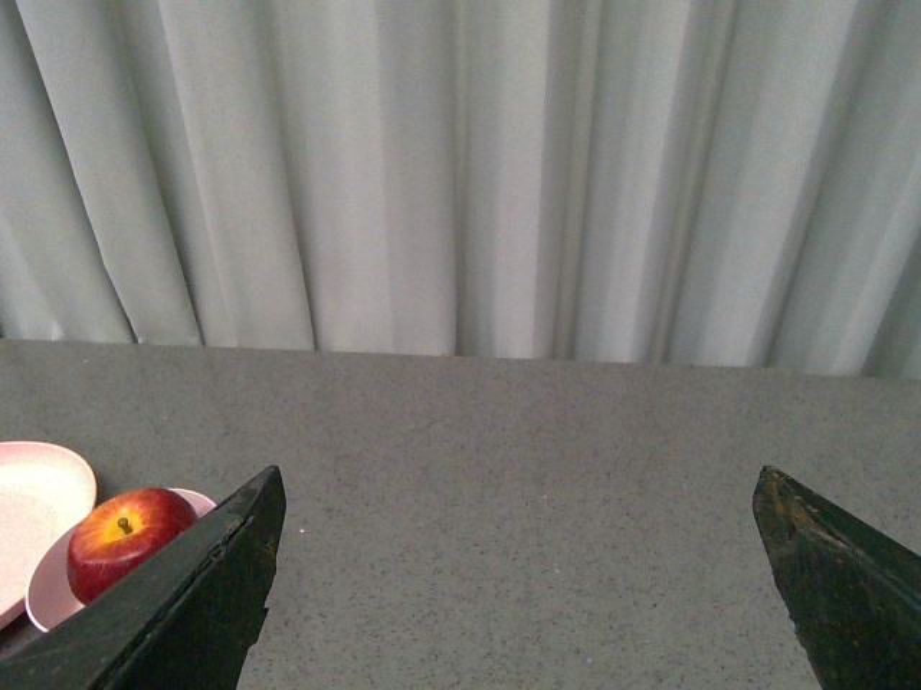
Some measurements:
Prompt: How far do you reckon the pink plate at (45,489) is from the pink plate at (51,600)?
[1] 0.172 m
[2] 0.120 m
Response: 1

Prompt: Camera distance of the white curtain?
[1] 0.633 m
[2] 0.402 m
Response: 1

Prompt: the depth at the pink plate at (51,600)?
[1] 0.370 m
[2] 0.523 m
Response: 1

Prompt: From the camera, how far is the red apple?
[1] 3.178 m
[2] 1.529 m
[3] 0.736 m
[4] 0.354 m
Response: 4

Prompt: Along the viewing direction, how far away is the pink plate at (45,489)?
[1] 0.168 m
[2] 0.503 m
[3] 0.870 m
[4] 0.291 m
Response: 2

